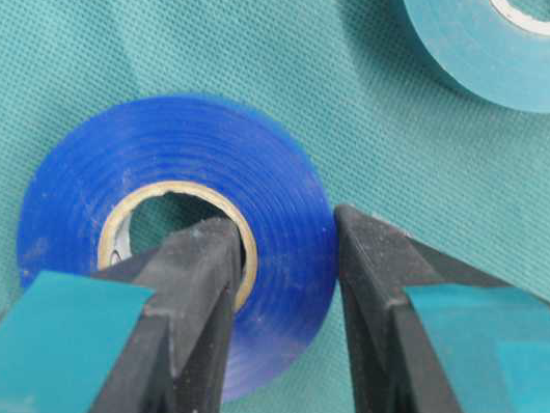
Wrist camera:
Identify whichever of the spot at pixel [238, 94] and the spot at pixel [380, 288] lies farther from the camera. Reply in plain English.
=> I'd go with the spot at pixel [238, 94].
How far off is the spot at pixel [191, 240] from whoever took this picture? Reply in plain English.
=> I'd estimate 0.131 meters.
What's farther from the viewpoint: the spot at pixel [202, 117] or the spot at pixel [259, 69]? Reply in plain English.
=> The spot at pixel [259, 69] lies farther out.
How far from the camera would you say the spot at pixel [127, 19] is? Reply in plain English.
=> It's 0.163 meters away.
